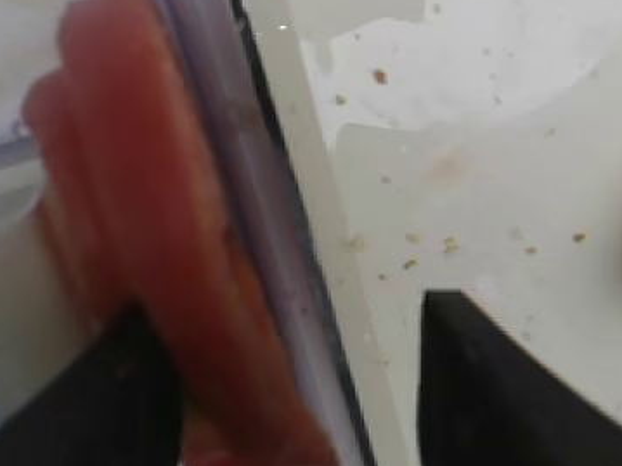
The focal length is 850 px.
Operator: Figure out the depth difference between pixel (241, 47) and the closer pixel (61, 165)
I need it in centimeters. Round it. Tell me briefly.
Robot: 5 cm more distance.
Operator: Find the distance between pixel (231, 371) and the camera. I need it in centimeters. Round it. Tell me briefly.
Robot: The depth is 12 cm.
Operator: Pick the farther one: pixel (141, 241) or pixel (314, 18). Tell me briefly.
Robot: Pixel (314, 18), by depth.
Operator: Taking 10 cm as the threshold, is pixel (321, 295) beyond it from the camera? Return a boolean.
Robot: true
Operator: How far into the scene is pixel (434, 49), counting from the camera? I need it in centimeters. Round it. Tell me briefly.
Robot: Pixel (434, 49) sits about 16 cm away.
